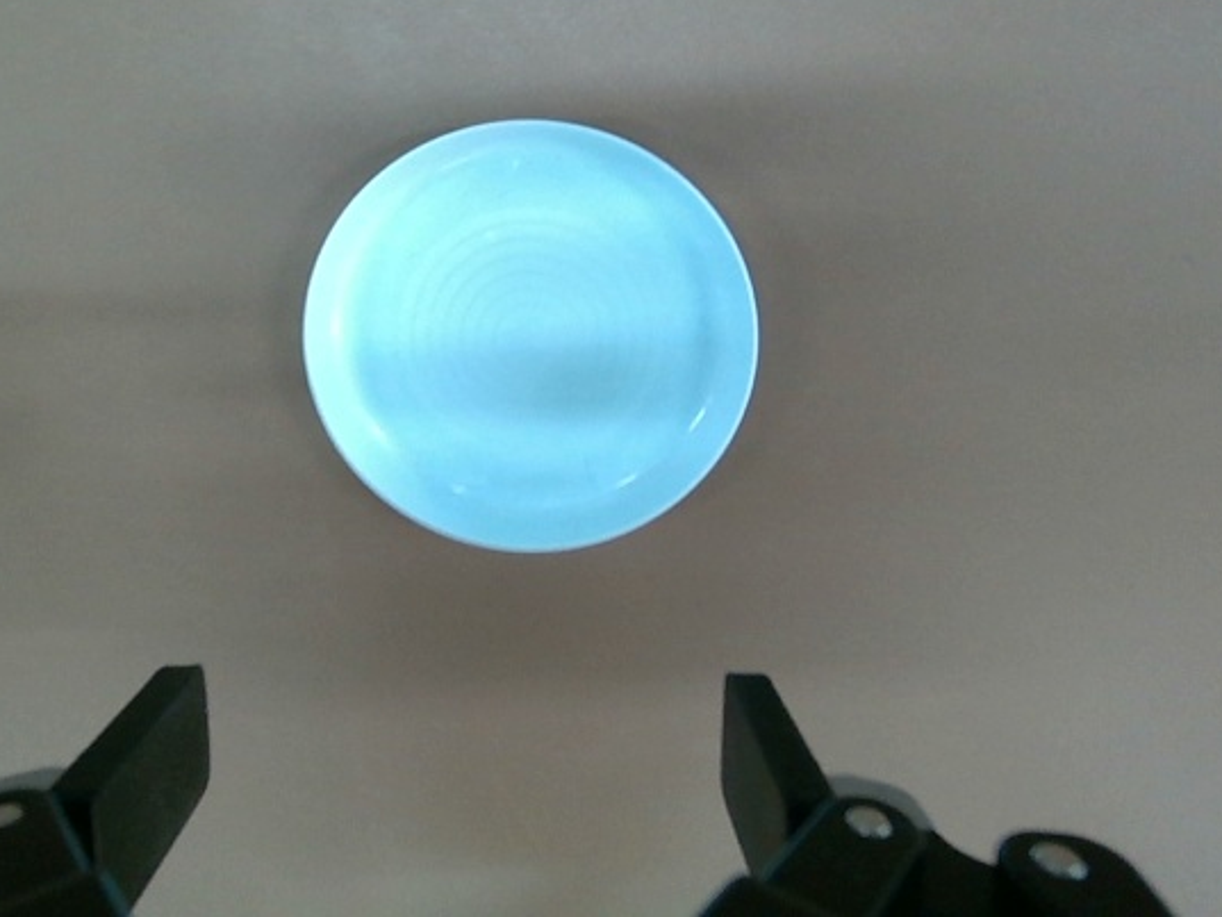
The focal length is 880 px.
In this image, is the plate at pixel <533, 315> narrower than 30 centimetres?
Yes
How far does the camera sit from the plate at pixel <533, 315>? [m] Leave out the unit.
0.375
